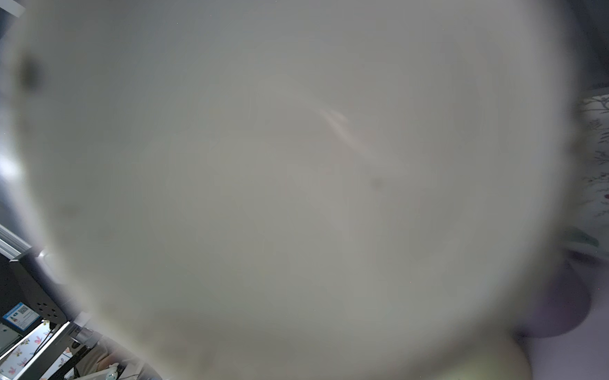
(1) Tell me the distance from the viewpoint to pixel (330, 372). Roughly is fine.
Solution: 0.06 m or so.
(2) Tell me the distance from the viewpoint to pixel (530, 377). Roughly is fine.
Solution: 0.22 m or so.
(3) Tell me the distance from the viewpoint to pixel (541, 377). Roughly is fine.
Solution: 0.22 m or so.
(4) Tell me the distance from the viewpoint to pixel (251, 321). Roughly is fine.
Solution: 0.09 m or so.
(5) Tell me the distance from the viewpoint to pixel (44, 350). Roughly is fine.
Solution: 0.66 m or so.
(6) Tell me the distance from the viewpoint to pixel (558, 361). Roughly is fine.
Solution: 0.22 m or so.
